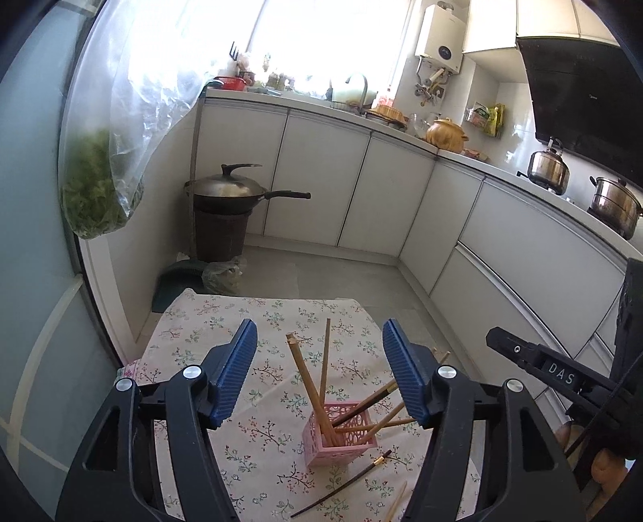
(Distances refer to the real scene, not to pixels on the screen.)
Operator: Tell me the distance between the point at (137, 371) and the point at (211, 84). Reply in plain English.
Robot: Somewhere around 78.5 cm.
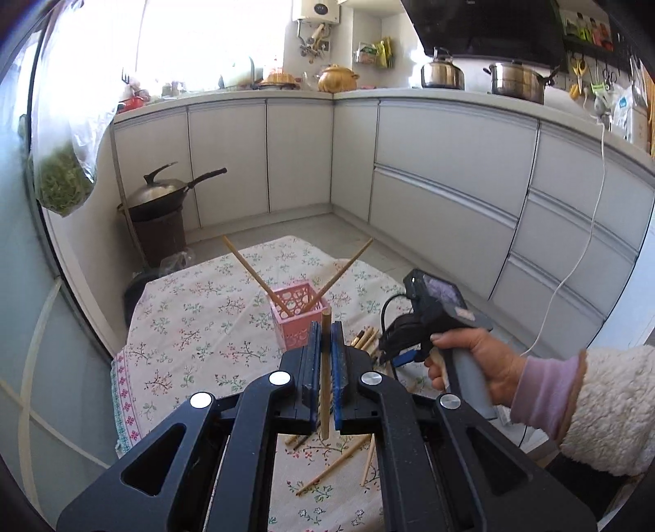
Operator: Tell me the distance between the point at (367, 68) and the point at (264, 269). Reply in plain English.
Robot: Somewhere around 168.8 cm.
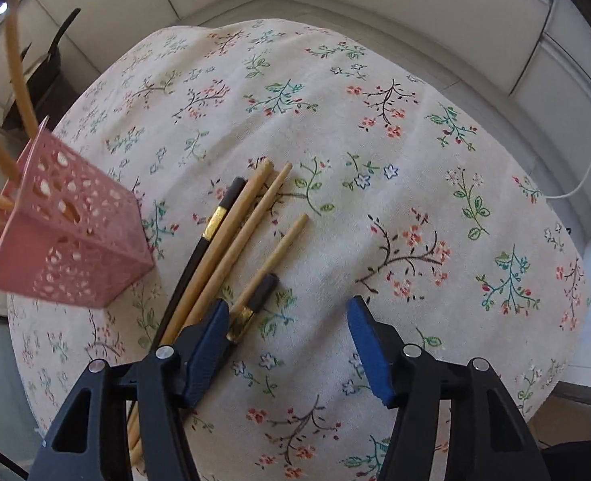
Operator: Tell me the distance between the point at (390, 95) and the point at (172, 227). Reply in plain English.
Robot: Somewhere around 17.8 cm.
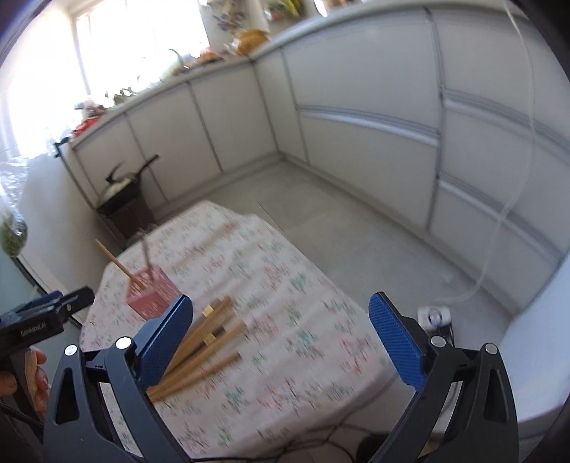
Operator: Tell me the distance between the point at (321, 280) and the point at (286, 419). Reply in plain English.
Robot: Somewhere around 23.2 cm.
